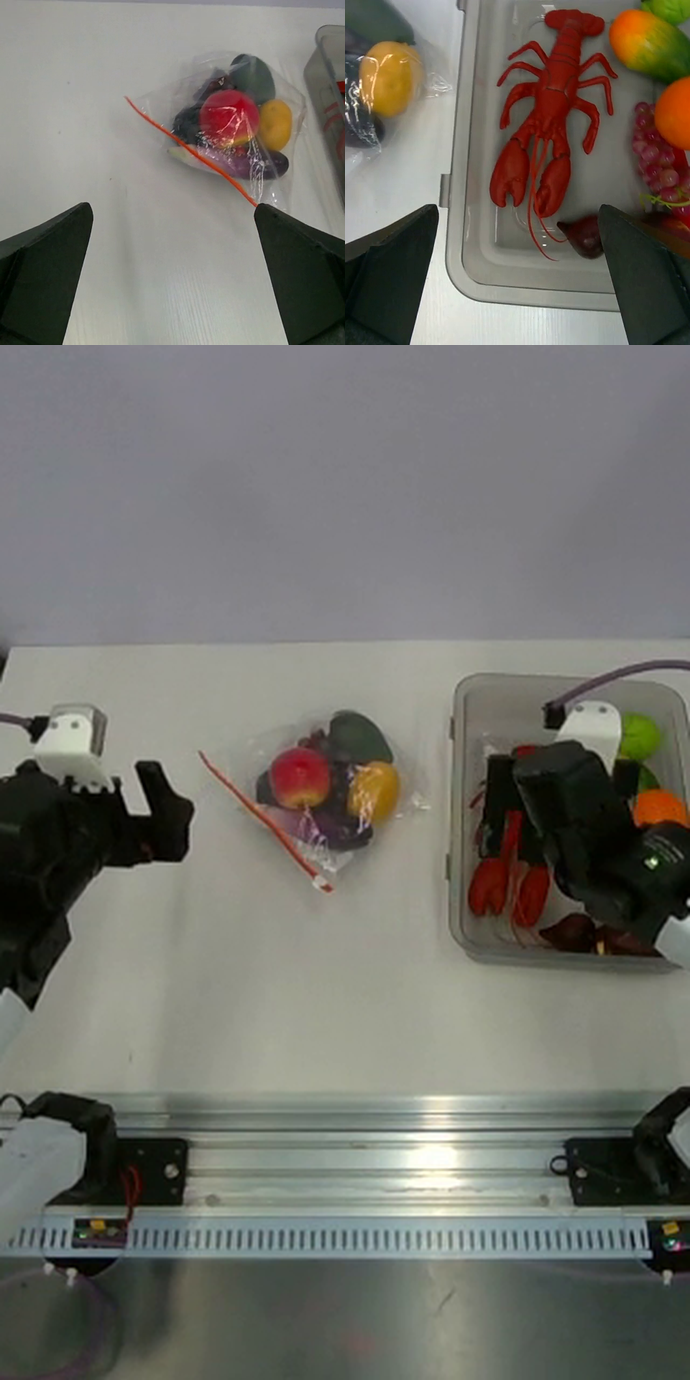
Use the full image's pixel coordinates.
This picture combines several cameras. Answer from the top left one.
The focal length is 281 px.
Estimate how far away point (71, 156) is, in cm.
40.9
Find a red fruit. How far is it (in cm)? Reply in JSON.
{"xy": [228, 117], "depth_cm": 35.9}
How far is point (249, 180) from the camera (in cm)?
38.6
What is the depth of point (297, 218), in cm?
44.2
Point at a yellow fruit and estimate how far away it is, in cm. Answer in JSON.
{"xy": [274, 123], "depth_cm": 40.8}
